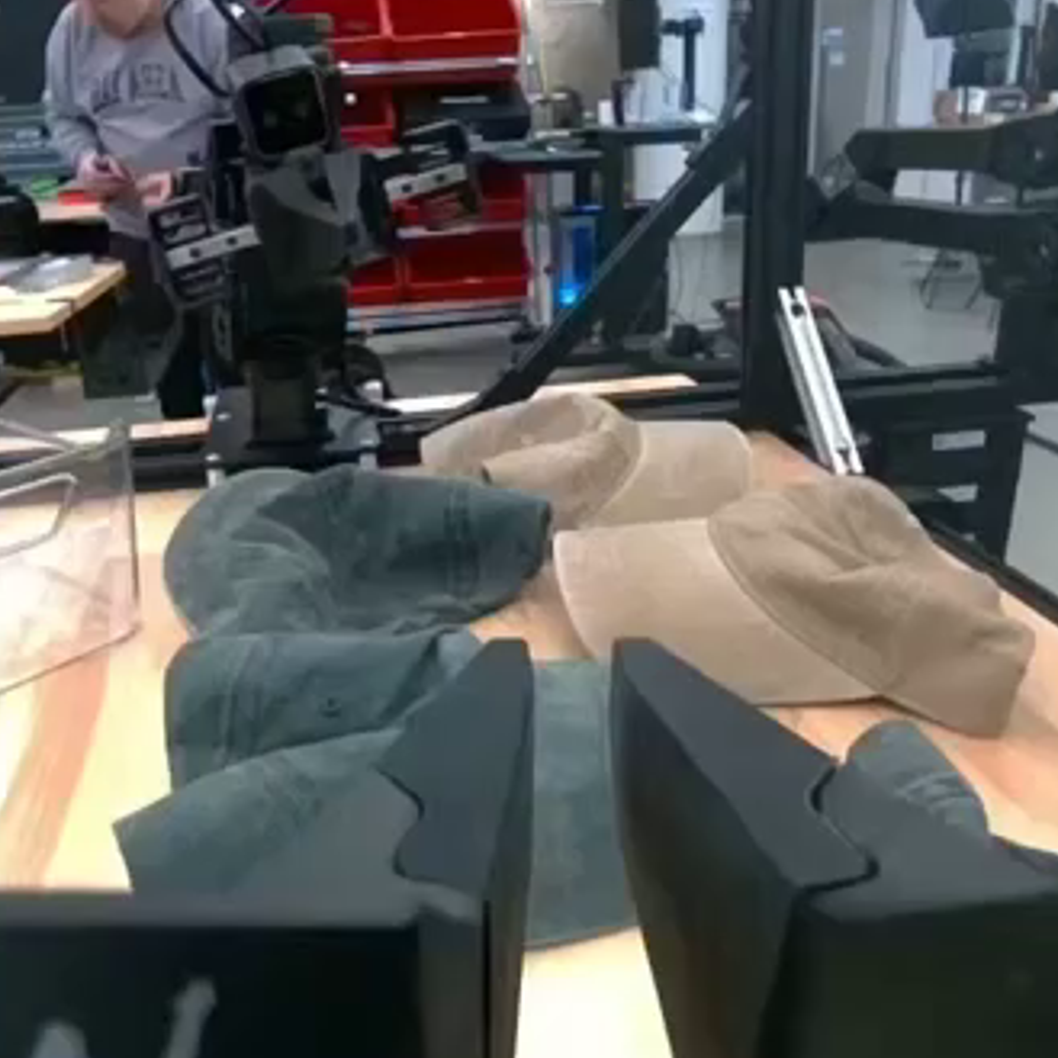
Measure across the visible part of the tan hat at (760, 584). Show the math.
Actual size: about 20.0 cm
Endpoints: (558, 556), (1017, 620)
Size in pixels = sqrt((1017 - 558)^2 + (620 - 556)^2) = 463 px
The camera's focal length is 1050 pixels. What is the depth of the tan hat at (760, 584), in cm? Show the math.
Distance = focal length * actual size / size in pixels = 1050 * 20.0 / 463 = 45.4 cm
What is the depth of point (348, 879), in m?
0.060
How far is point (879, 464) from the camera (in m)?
0.823
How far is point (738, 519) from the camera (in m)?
0.494
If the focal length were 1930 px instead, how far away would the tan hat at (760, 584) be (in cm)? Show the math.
Distance = focal length * actual size / size in pixels = 1930 * 20.0 / 463 = 83.4 cm
